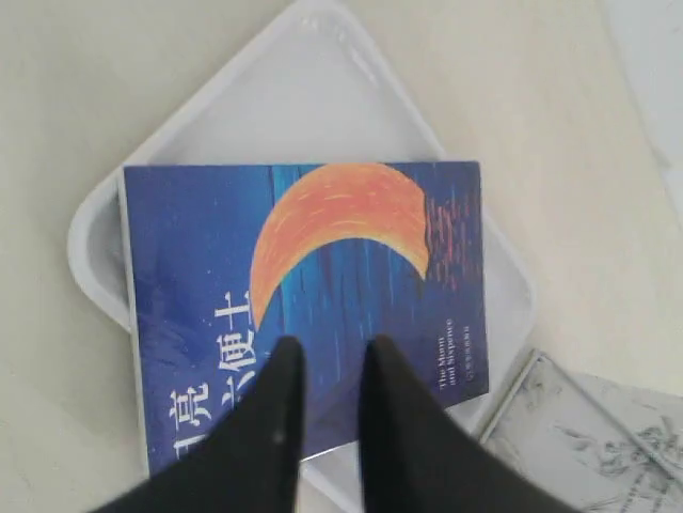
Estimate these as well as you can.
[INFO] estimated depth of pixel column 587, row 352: 42.6 centimetres
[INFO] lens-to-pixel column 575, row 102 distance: 41.7 centimetres
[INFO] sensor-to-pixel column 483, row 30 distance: 36.1 centimetres
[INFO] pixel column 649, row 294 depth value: 47.6 centimetres
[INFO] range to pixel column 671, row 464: 28.0 centimetres
